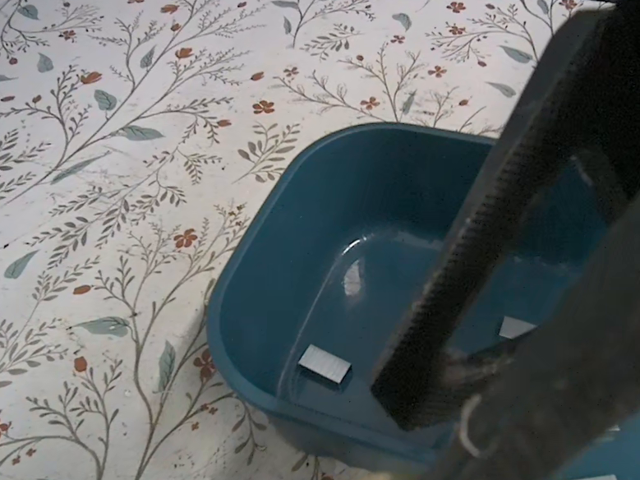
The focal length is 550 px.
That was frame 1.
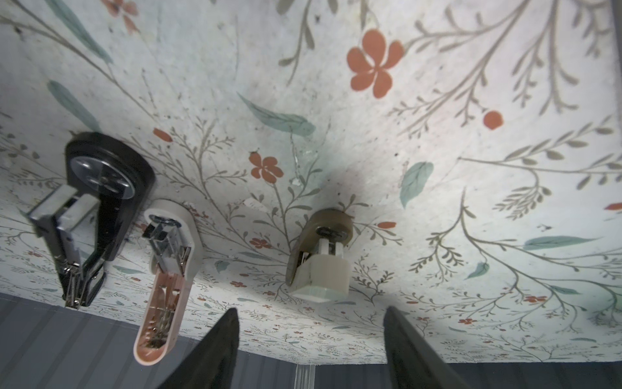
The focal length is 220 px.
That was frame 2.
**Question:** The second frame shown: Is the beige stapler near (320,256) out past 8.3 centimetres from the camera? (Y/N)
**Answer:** Y

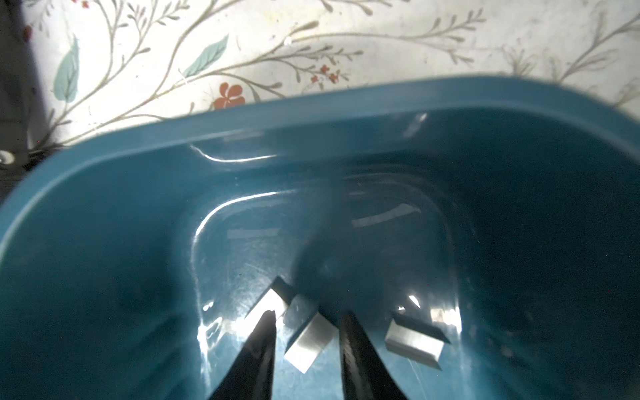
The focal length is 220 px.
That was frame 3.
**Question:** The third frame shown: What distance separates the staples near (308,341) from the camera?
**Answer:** about 10.8 centimetres

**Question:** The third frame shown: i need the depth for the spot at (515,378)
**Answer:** about 9.4 centimetres

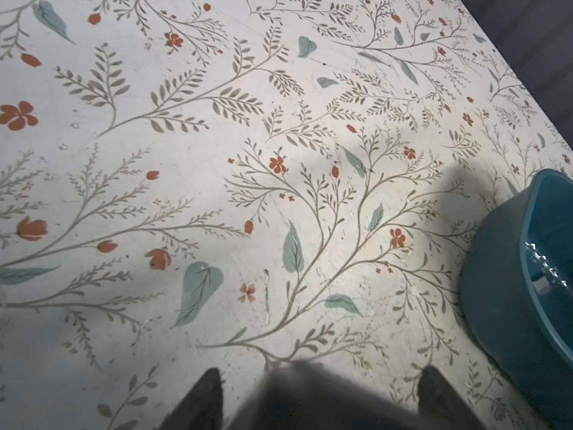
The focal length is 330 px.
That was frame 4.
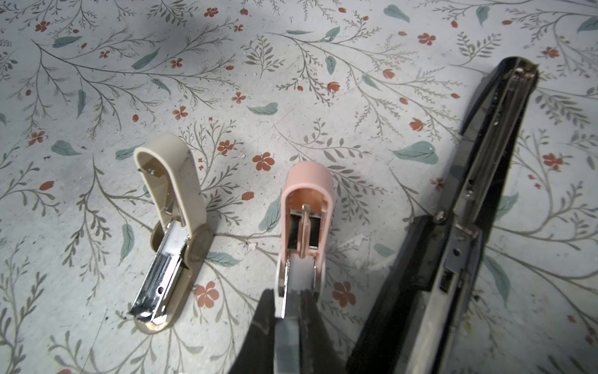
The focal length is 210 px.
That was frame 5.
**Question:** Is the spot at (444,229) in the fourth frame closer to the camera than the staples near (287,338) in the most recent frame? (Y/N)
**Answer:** N

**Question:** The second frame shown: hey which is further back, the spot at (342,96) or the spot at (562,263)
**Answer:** the spot at (562,263)

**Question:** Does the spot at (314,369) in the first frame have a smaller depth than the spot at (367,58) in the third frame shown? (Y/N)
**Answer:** N

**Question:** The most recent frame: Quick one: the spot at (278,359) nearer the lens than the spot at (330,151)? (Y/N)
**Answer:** Y

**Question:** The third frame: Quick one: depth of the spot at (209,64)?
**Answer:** about 11.3 centimetres

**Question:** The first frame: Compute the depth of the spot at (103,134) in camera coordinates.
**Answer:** about 44.7 centimetres

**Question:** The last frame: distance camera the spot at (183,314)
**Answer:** about 13.4 centimetres

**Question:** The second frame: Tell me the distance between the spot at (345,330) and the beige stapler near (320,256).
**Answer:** about 27.4 centimetres

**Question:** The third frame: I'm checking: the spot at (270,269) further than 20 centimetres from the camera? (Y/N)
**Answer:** N

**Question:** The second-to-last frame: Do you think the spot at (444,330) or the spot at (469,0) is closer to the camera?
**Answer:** the spot at (444,330)

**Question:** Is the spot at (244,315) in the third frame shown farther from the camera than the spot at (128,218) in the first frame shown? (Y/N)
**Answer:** N

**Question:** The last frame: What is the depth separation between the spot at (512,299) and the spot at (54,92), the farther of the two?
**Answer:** about 8.7 centimetres

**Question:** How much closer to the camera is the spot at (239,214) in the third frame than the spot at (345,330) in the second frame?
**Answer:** 21.9 centimetres

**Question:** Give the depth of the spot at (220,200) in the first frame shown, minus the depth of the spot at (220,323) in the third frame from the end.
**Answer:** 26.6 centimetres

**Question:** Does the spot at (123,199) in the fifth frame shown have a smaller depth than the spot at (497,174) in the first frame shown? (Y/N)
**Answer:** N

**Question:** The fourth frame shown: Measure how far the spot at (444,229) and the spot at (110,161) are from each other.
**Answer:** about 25.1 centimetres

